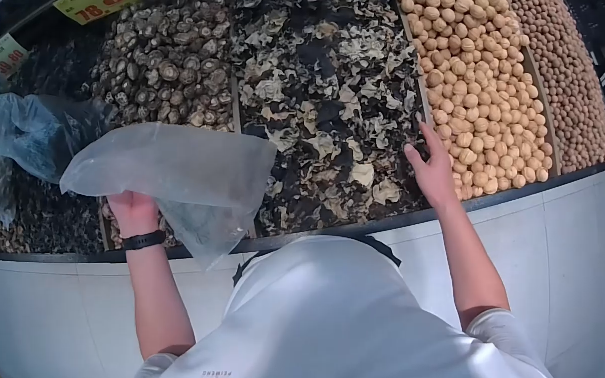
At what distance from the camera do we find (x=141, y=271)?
40.4 centimetres

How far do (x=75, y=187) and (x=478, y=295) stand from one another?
1.858 ft

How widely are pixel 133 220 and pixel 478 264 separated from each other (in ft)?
1.796

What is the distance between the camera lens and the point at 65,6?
0.489m

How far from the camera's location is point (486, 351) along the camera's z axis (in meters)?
0.222

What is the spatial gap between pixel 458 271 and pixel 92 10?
1011mm

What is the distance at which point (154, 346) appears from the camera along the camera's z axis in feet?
1.256

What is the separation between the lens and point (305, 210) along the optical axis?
64.6cm

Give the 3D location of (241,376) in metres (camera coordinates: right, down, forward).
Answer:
(-0.055, 0.163, 0.227)

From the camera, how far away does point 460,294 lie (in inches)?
17.51

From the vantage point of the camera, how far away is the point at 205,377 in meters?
0.230

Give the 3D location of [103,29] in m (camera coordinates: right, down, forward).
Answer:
(-0.592, -0.446, 0.665)

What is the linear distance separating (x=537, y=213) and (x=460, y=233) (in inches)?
58.09

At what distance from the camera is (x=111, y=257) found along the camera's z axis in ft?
2.243

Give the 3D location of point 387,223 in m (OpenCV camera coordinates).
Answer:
(0.191, 0.080, 0.673)

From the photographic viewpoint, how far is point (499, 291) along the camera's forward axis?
40.1cm
